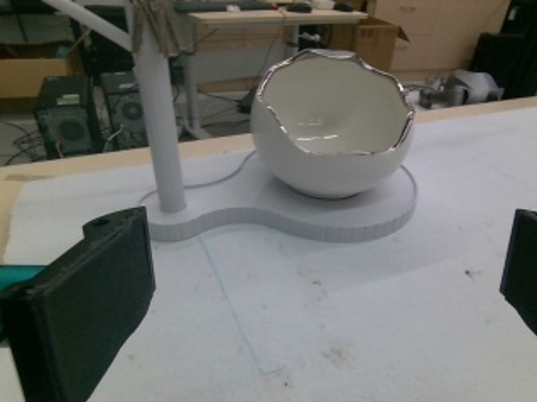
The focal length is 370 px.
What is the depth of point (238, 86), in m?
2.562
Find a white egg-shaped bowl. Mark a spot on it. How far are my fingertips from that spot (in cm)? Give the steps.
Where the fingertips would meet: pixel (321, 227), depth ≈ 11.4 cm
White egg-shaped bowl: pixel (333, 110), depth ≈ 35.6 cm
Ahead = object depth − fingertip depth = 35.6 − 11.4 = 24.2 cm
Right of the fingertips ≈ 3.2 cm
Down from the fingertips ≈ -9.7 cm
Distance = √(ahead² + right² + down²) = √(24.2² + 3.2² + (-9.7)²) = 26.3 cm
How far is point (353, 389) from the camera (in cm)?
19.2
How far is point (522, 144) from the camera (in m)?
0.478
